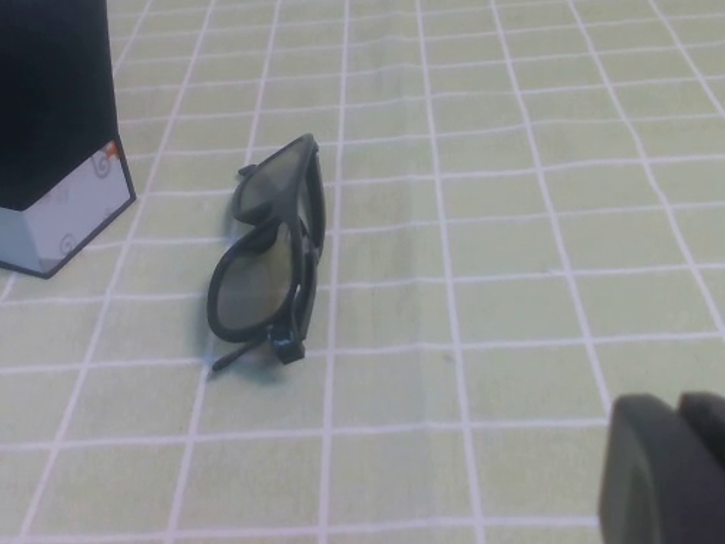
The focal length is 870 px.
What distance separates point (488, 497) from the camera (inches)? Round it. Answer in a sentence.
The camera sees point (488, 497) at a depth of 11 in.
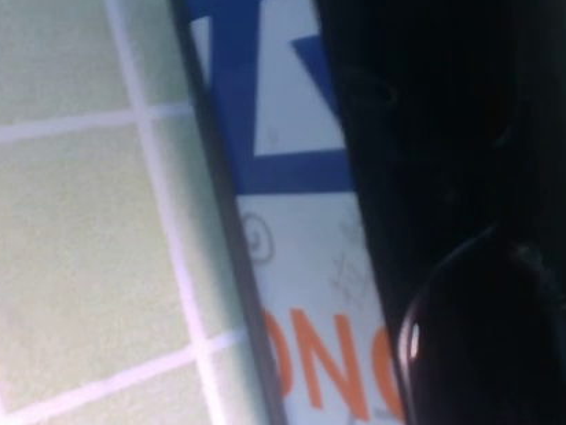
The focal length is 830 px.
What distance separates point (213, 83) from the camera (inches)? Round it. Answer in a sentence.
The camera sees point (213, 83) at a depth of 6 in.
